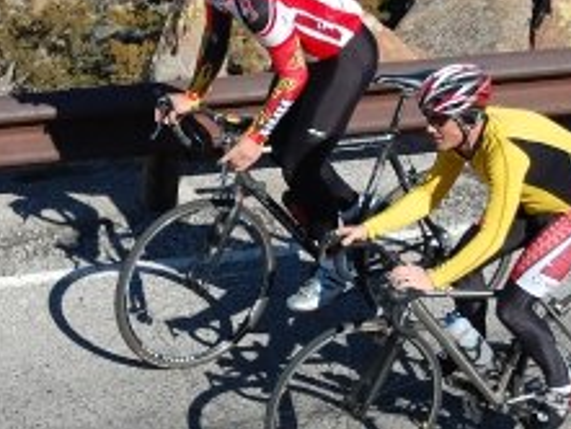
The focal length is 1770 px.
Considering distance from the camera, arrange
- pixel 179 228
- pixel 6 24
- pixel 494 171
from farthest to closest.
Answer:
pixel 6 24, pixel 179 228, pixel 494 171

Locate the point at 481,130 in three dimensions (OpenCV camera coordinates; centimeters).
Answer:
(79, -34, 725)

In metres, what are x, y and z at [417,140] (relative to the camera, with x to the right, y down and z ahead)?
(0.78, -0.44, 10.58)

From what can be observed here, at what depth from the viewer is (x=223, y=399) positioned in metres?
8.28

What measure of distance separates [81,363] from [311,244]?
1.26 metres

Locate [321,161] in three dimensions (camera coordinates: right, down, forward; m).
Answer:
(0.17, -0.25, 8.51)

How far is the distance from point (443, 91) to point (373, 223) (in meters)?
0.64

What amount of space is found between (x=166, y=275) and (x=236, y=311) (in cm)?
39

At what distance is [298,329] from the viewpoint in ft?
29.0

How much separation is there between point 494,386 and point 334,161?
2.63 m

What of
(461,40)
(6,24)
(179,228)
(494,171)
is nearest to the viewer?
(494,171)

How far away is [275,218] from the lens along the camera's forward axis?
344 inches

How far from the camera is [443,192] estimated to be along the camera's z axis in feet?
24.6

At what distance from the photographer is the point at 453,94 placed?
23.3 ft

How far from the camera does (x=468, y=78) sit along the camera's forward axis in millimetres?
7121

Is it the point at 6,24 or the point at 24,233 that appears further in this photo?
the point at 6,24

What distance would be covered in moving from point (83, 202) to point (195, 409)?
2.14 meters

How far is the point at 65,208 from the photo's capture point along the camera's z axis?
9.88 meters

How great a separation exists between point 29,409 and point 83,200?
2120mm

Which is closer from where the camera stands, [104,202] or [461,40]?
[104,202]

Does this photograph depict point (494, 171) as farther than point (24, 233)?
No

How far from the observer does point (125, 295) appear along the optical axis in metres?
8.44

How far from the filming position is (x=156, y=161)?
31.8ft
